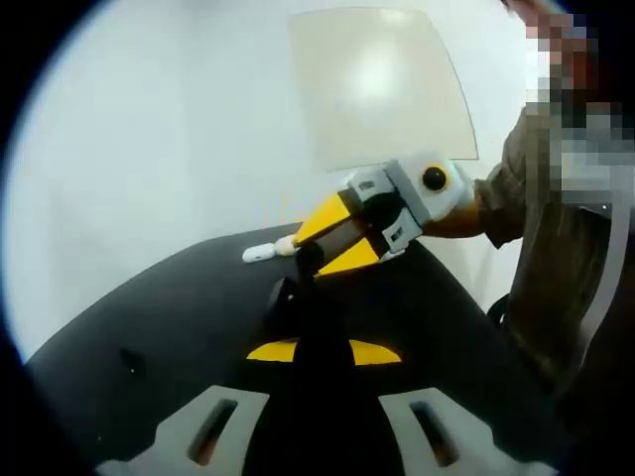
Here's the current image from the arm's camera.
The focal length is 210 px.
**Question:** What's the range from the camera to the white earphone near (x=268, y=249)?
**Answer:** 0.354 m

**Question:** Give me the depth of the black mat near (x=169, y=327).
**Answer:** 0.168 m

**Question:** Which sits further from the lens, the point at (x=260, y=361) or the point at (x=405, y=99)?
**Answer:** the point at (x=405, y=99)

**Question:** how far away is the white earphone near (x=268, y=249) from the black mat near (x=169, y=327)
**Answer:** 0.216 m

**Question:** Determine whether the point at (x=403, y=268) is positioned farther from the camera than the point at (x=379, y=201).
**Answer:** yes

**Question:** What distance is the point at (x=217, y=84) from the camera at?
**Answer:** 0.546 m

